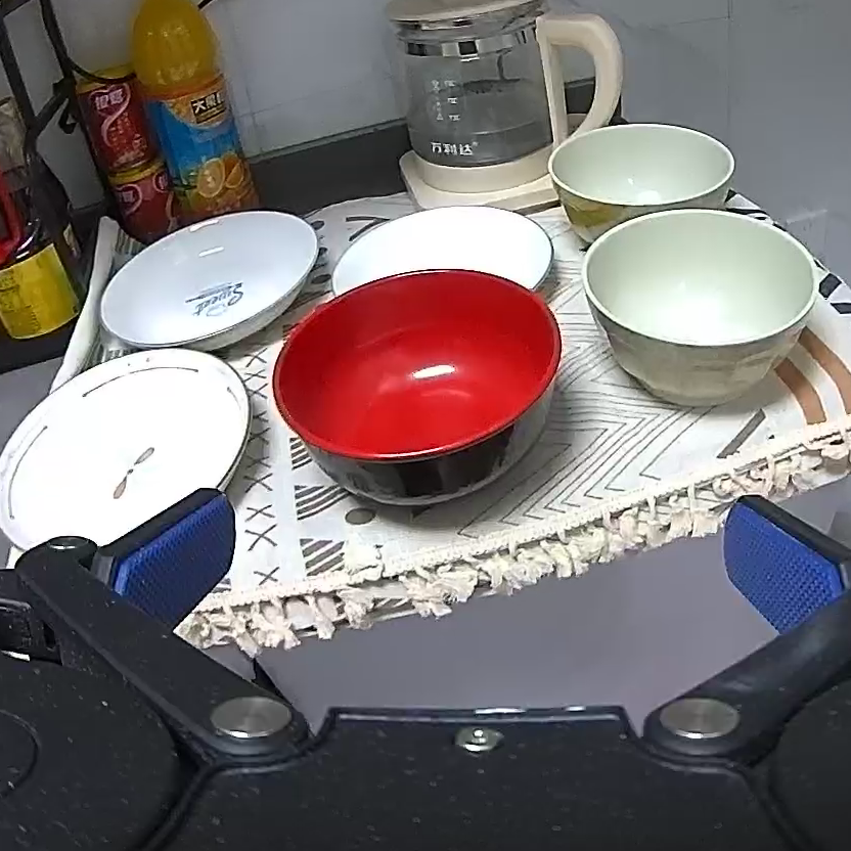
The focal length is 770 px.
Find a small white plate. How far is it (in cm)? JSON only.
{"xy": [446, 247], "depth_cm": 65.5}
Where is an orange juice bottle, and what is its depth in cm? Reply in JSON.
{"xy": [185, 91], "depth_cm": 66.3}
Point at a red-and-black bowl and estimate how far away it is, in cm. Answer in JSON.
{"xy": [417, 383], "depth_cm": 50.3}
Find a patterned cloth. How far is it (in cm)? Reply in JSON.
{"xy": [661, 449], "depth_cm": 45.7}
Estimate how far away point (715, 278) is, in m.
0.532
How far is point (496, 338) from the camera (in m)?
0.491
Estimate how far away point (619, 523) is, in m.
0.440
